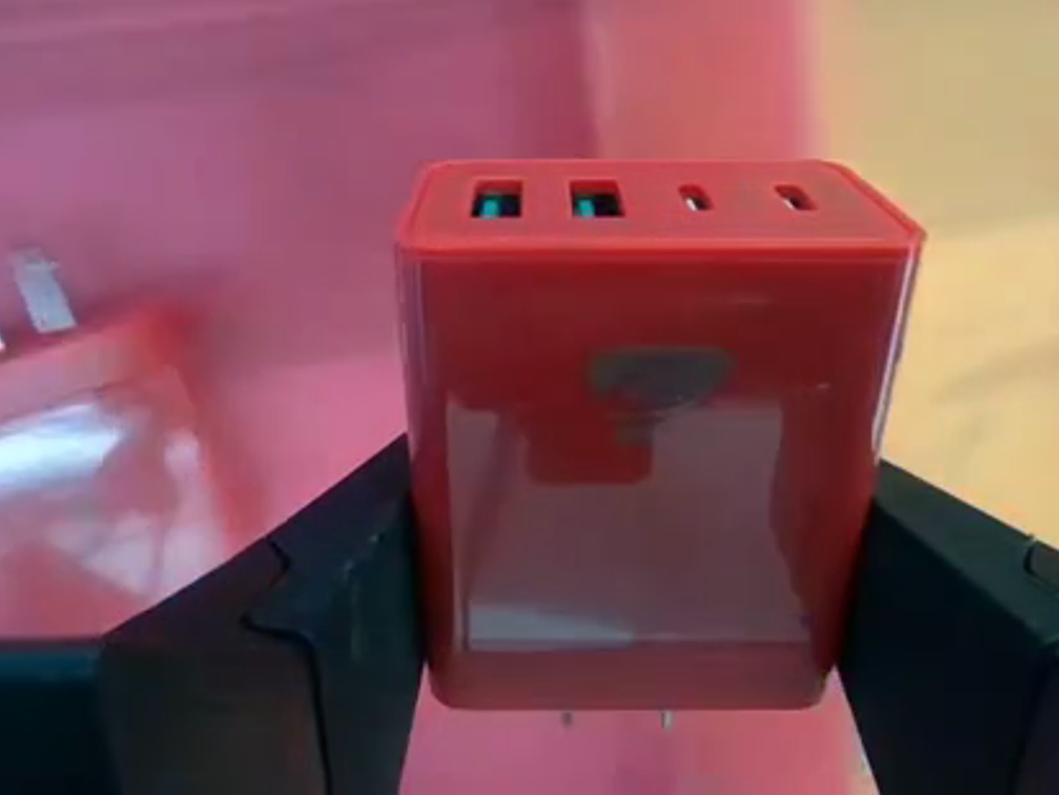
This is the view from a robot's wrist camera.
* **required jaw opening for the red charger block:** 2 in
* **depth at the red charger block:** 3 in
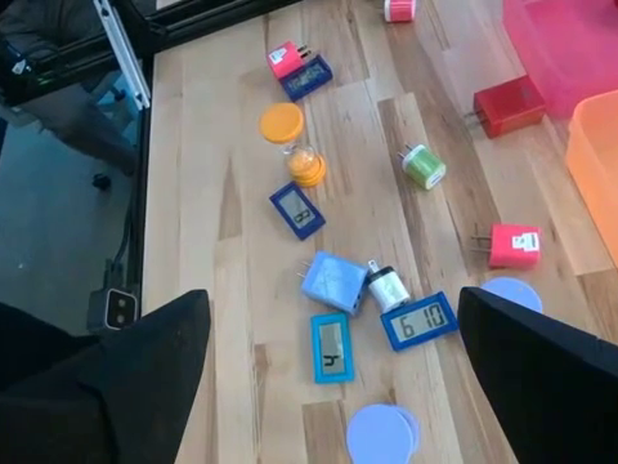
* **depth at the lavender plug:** 16 in
